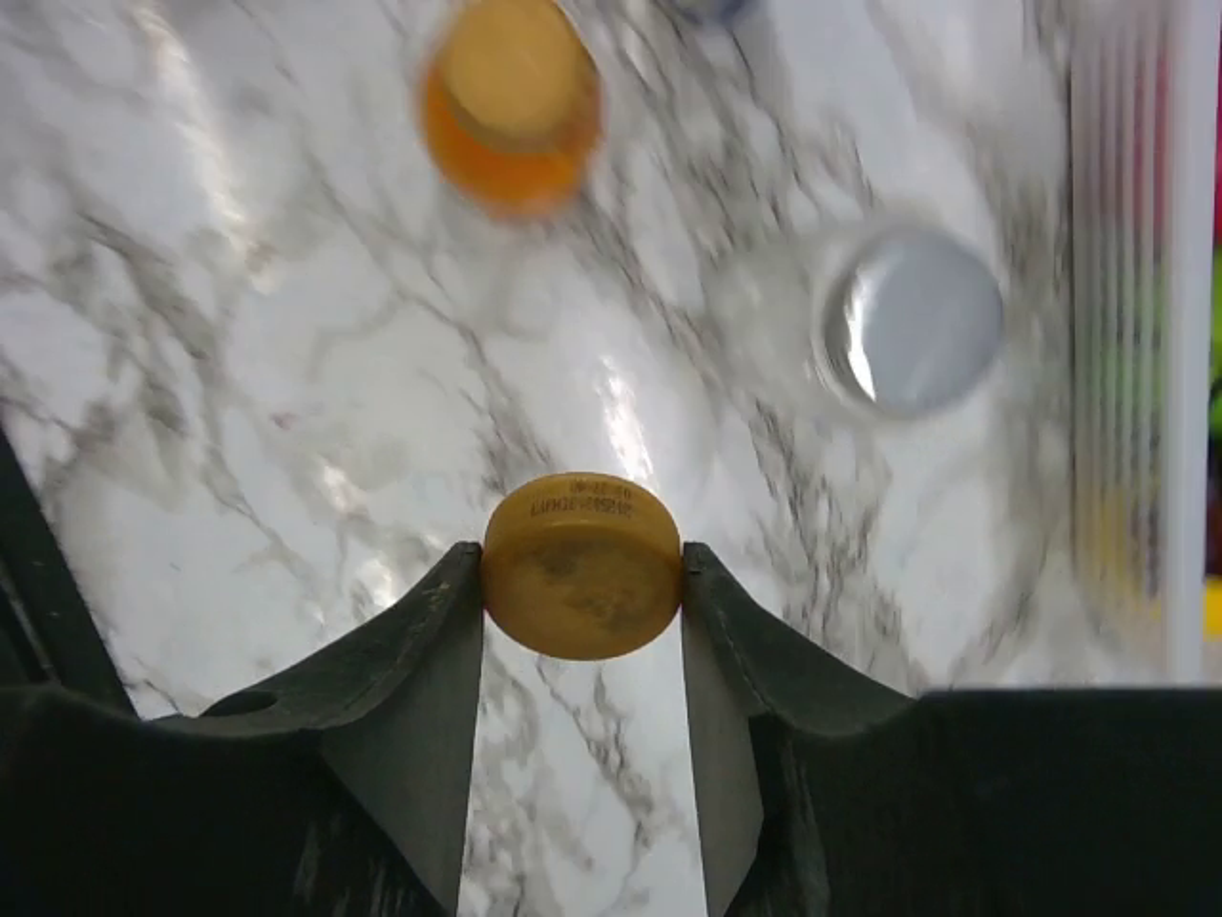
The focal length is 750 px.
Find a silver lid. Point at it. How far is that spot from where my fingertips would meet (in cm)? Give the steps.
Where the fingertips would meet: at (585, 561), depth ≈ 14.9 cm
Silver lid: at (913, 316), depth ≈ 21.8 cm
Forward = object depth - fingertip depth = 21.8 - 14.9 = 6.9 cm
Right of the fingertips ≈ 9.3 cm
Down from the fingertips ≈ -6.2 cm
Straight-line distance = √(forward² + right² + down²) = √(6.9² + 9.3² + (-6.2)²) = 13.1 cm
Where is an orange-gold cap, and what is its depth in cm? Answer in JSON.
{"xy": [583, 558], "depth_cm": 13.5}
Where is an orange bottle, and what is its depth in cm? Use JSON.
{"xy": [510, 115], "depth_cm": 20.4}
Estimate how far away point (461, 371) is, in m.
0.332
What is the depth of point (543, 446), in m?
0.343
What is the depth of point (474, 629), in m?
0.115
